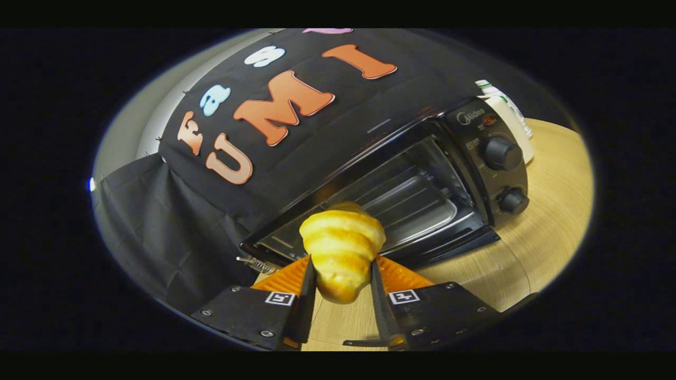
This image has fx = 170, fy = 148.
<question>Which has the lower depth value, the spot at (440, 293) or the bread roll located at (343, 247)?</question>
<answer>It's the spot at (440, 293).</answer>
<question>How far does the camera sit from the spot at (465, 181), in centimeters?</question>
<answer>12.2 centimeters from the camera.</answer>
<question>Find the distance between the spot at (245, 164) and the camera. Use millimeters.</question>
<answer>Maybe 782 millimeters.</answer>
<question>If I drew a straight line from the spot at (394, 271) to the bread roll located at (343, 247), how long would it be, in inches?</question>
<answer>Approximately 1.6 inches.</answer>
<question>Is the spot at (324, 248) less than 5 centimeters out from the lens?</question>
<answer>No</answer>
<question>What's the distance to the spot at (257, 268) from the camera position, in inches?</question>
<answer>Depth: 21.3 inches.</answer>
